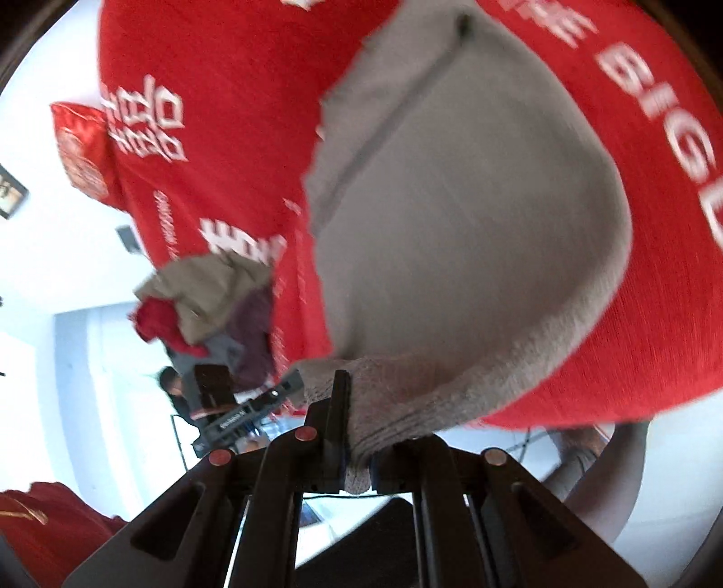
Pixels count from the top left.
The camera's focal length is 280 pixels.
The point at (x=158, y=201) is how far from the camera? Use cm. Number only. 65.2
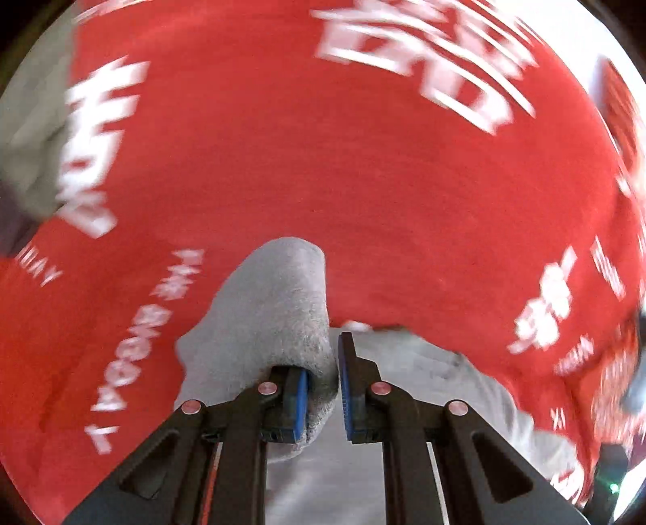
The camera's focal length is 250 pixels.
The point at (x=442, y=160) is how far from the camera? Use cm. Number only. 23.2
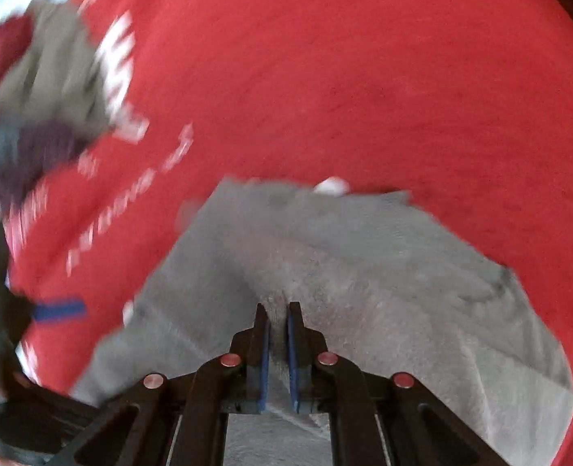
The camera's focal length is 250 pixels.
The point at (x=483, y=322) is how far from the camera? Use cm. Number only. 12.4
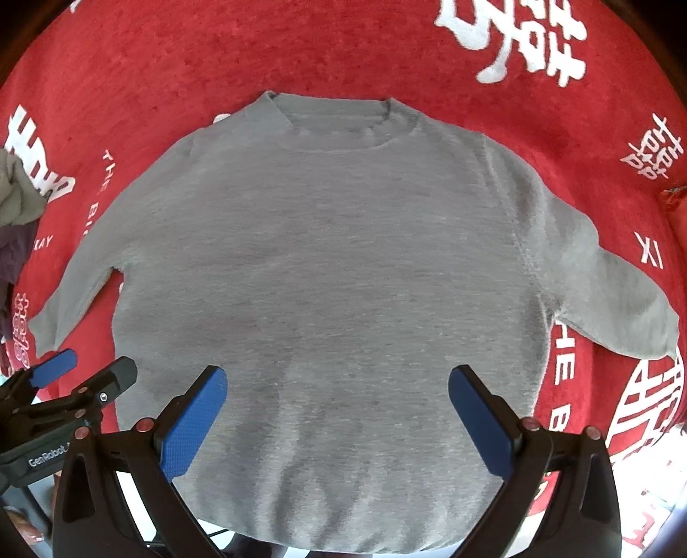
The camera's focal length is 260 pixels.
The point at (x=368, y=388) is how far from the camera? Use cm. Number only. 19.1
